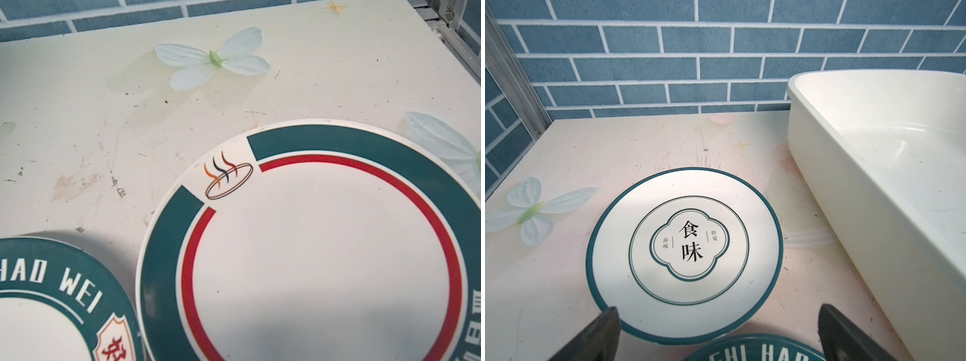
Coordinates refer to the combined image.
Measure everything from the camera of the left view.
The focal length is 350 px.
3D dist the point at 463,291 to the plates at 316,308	72 millimetres
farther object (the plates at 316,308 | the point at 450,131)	the point at 450,131
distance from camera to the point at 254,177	228 millimetres
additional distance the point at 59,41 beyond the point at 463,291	238 millimetres
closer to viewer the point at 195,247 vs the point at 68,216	the point at 195,247
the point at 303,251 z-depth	193 millimetres
